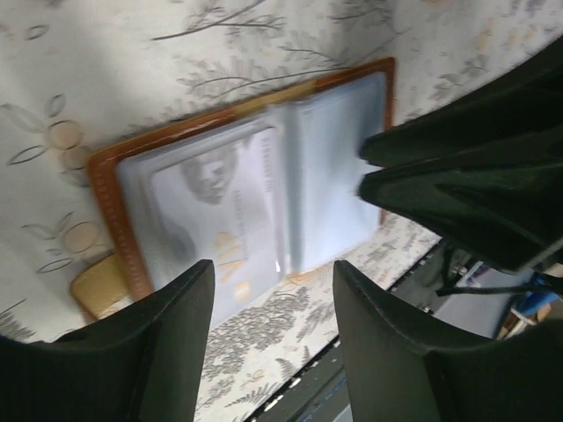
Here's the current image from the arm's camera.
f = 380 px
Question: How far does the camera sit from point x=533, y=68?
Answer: 15.4 centimetres

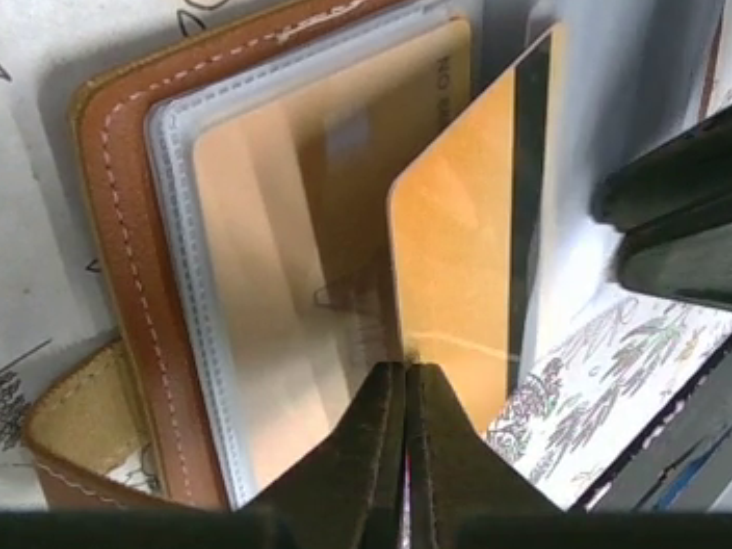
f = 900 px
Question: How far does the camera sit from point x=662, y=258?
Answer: 16.9 centimetres

